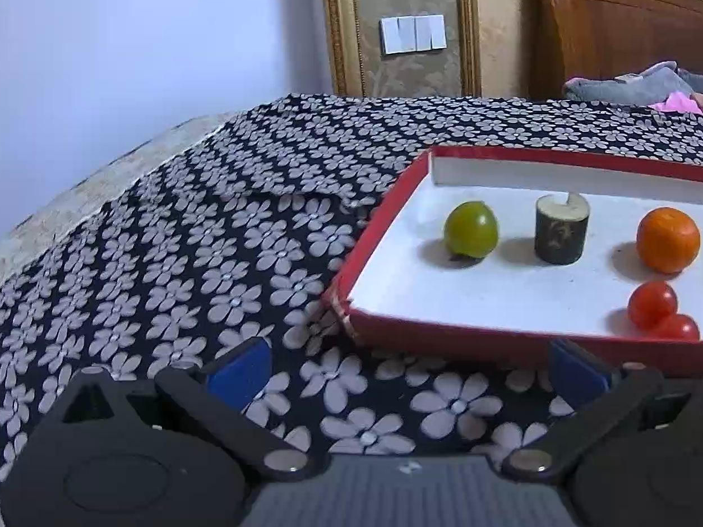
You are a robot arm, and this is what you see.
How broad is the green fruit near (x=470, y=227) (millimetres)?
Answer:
33
